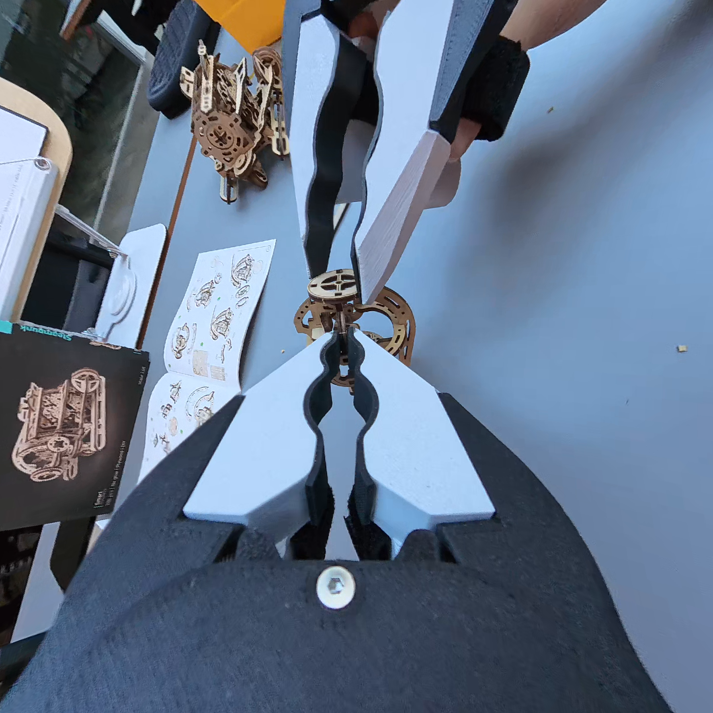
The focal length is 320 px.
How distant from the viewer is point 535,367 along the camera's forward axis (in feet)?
0.567

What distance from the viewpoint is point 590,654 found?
0.154ft

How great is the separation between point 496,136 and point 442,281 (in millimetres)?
89

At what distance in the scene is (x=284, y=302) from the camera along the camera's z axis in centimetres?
29.1

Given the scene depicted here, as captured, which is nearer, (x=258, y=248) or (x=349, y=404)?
(x=349, y=404)

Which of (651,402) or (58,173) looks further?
(58,173)

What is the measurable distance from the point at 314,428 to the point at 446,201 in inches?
4.90

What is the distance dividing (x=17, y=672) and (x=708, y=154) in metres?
0.800

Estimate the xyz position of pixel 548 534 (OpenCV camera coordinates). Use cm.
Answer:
(3.6, 3.3, 6.1)

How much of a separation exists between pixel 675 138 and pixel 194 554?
25.3 centimetres

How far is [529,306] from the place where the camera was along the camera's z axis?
181 mm

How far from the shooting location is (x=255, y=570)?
0.051 meters

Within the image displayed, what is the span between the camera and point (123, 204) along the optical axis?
9.875ft

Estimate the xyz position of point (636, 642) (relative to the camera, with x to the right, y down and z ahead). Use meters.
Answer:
(0.111, 0.114, 0.132)

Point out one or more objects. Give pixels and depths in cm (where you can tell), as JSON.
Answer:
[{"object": "wheel", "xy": [332, 284], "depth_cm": 15.1}, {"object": "built model", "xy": [231, 122], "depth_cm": 29.7}, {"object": "ring", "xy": [400, 322]}]

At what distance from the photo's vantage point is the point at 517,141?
0.673 ft

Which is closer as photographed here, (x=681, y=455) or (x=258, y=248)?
(x=681, y=455)

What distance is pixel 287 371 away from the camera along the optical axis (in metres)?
0.104
